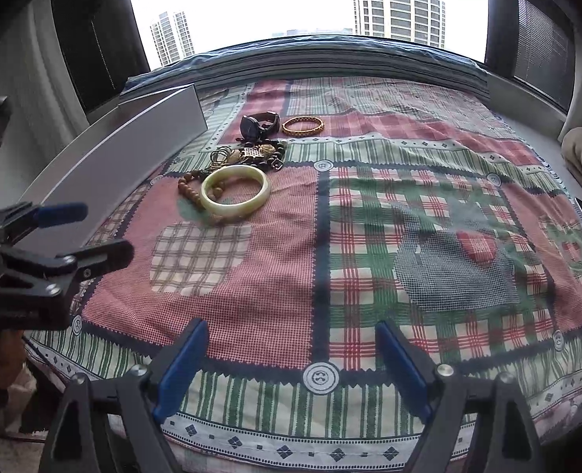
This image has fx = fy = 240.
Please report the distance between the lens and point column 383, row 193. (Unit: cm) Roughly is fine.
The camera is 24 cm from point column 383, row 193.

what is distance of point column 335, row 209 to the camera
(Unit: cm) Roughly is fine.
Looks like 22 cm.

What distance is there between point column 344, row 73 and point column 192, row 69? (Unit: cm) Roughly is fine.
Close to 43 cm.

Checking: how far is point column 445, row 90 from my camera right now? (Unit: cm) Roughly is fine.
Estimated at 45 cm.

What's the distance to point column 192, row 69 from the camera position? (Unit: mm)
Depth: 542 mm.

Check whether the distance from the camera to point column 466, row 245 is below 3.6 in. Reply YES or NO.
NO.

